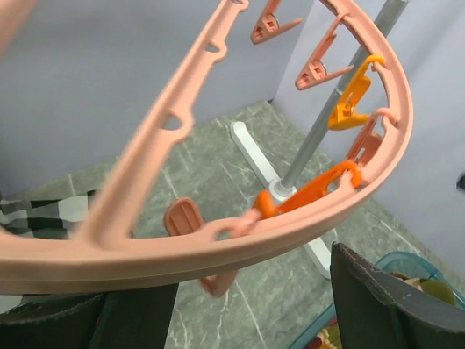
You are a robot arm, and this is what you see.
Estimate the straight-line distance from the gripper tips to the orange clip seen at <267, 28>. Roughly is fine. About 254 mm.
